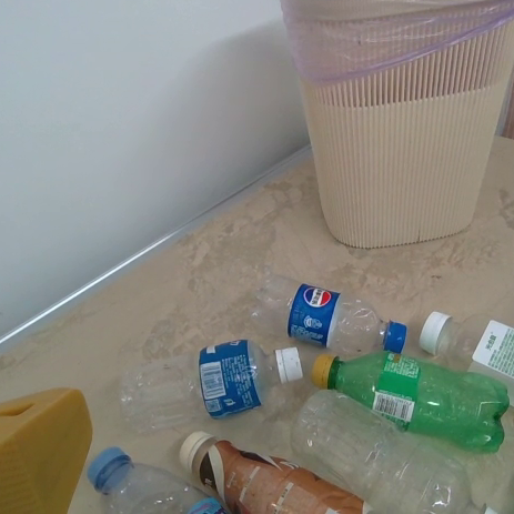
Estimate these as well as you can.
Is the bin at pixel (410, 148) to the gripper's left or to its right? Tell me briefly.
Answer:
Right, no doubt.
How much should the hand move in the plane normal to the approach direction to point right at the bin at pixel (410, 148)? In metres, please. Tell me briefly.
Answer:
You'd move 0.120 m to the right and 0.038 m down.
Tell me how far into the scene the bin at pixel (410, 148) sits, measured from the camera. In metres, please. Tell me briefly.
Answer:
0.461 m.
